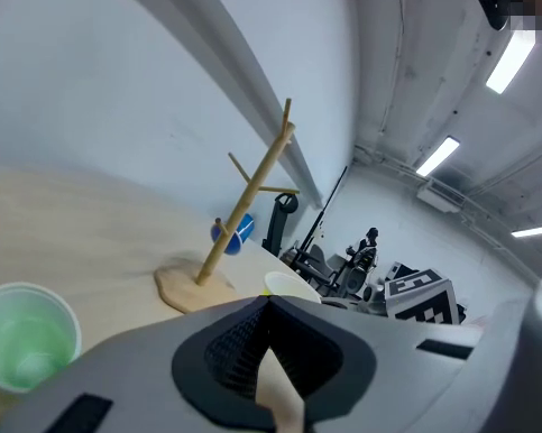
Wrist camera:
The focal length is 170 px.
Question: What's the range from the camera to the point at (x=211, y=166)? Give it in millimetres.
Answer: 922 mm

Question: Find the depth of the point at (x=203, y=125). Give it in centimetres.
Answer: 74.4 cm

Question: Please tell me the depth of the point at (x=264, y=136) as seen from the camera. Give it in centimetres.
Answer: 116.1 cm

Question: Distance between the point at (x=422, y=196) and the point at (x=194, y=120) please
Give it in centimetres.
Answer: 462.1 cm

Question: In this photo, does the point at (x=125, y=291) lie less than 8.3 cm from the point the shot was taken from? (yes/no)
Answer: no

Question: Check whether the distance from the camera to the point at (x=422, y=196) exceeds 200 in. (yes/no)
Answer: no

